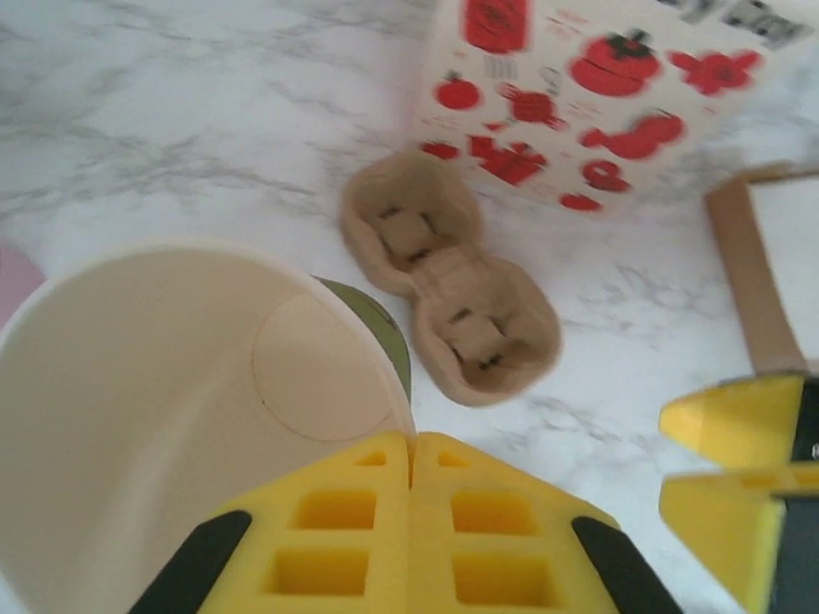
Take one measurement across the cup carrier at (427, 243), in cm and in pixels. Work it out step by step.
Physical size ≈ 21.4 cm
Endpoints: (375, 163), (522, 389)
Apparent size = √((522 - 375)² + (389 - 163)²) = 270 px
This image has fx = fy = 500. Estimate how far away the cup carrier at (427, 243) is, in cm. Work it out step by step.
Distance from the camera = focal length · physical size / apparent size = 500 · 21.4 / 270 = 39.6 cm
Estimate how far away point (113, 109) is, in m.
0.48
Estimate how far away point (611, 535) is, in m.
0.06
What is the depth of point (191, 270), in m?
0.11
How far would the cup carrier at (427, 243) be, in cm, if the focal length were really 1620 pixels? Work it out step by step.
Distance from the camera = focal length · physical size / apparent size = 1620 · 21.4 / 270 = 128.4 cm
